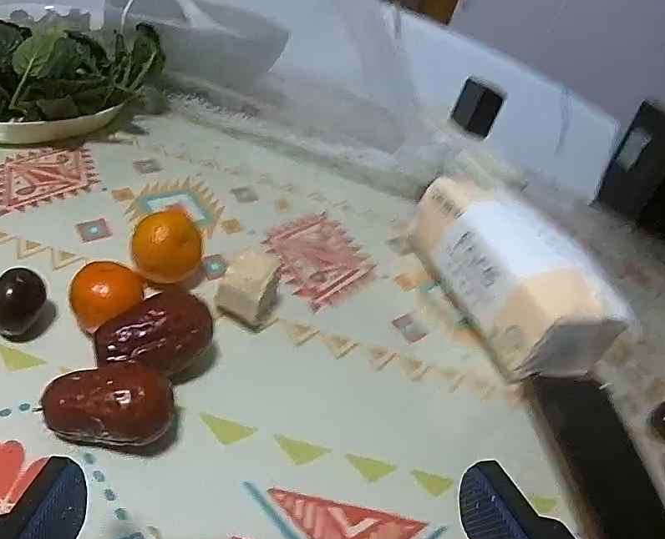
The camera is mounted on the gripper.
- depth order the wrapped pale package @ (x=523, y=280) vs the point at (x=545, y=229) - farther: The point at (x=545, y=229).
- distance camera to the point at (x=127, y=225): 0.273 m.
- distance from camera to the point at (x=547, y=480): 0.229 m.
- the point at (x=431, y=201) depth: 0.342 m.
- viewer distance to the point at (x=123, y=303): 0.192 m.
